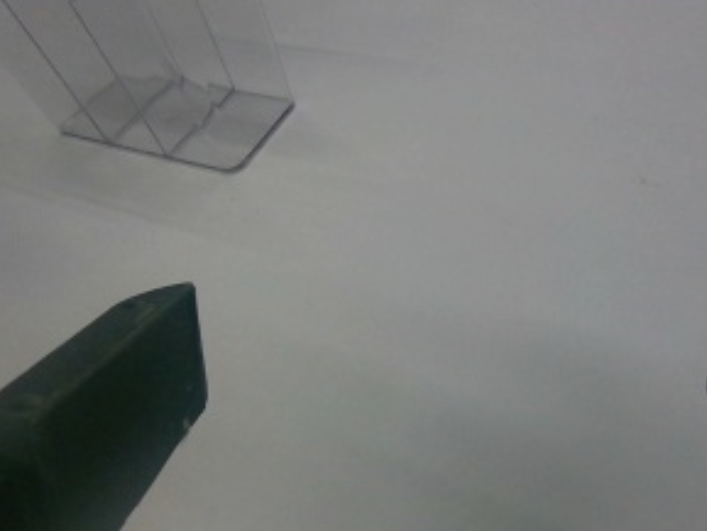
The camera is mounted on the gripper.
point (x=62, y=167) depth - 11.5 inches
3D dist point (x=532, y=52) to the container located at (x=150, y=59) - 7.4 inches
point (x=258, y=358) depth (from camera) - 7.7 inches
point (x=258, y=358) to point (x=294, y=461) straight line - 1.6 inches
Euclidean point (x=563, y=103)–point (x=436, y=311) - 5.1 inches
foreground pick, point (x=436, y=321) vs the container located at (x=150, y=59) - point (x=436, y=321)
